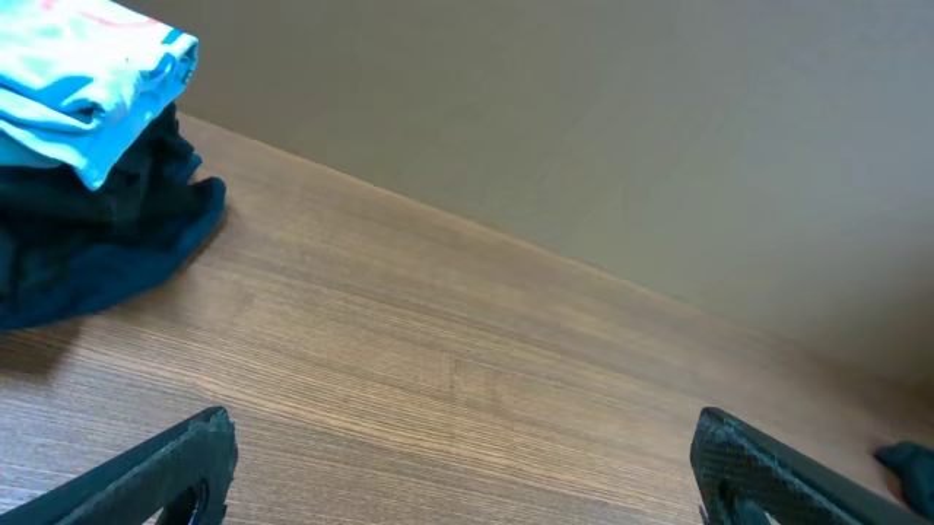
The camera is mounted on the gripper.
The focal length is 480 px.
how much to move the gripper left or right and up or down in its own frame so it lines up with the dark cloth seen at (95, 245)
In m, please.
left: 0.233 / down: 0.047

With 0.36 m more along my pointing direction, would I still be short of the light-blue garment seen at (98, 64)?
No

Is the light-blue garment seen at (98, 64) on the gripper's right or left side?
left

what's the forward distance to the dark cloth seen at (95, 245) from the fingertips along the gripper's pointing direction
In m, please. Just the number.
0.197

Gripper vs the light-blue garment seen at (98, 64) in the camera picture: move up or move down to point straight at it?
up

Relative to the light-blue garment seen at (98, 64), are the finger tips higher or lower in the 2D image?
Lower

